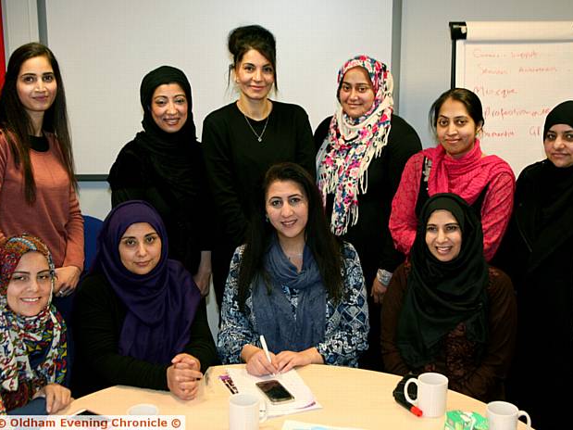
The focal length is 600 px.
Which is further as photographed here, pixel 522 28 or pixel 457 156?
pixel 522 28

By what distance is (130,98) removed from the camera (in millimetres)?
3408

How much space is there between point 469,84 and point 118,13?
1.95m

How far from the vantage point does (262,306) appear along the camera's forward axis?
218 centimetres

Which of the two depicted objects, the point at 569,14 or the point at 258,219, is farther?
the point at 569,14

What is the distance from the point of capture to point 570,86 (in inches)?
127

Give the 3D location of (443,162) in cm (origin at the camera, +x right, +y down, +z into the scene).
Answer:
(65, -22, 249)

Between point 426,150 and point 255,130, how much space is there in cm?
74

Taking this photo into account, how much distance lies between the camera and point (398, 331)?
7.13 feet

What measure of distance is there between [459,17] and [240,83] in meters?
1.50

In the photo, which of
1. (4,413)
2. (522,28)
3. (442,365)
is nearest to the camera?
(4,413)

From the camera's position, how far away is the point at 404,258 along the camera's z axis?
2564 millimetres

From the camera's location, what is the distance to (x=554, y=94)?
128 inches

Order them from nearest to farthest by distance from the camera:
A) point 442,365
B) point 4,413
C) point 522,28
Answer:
point 4,413 → point 442,365 → point 522,28

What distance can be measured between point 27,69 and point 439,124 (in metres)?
1.62

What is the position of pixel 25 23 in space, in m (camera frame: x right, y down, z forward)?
(-1.44, -1.05, 3.34)

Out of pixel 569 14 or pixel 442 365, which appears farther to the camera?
pixel 569 14

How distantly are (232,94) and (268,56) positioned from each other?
0.86 metres

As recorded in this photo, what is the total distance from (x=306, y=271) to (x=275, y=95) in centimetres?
130

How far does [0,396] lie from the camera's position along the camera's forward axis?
5.69ft

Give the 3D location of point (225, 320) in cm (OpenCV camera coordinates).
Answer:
(-22, 38, 220)

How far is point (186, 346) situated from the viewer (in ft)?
6.76

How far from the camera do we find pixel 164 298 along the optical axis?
2138 mm
